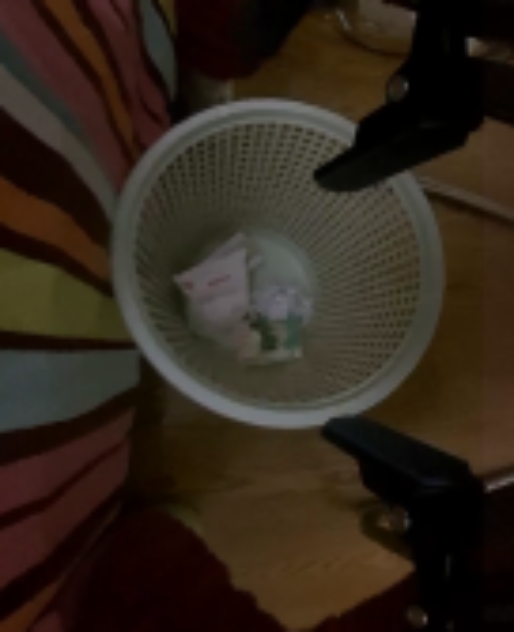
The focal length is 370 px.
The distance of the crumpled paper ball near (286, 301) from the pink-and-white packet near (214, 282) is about 8.6 cm.
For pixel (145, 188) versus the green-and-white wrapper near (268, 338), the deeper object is the green-and-white wrapper near (268, 338).
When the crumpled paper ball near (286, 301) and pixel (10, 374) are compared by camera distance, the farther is the crumpled paper ball near (286, 301).
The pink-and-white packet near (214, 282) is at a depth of 39.7 cm.
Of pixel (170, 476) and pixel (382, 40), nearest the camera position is pixel (170, 476).
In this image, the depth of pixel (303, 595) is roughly 44.1 cm.
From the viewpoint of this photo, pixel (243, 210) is 41.2 cm away.
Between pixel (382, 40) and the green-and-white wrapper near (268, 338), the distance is 64.1 cm.
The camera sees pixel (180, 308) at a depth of 38.7 cm.
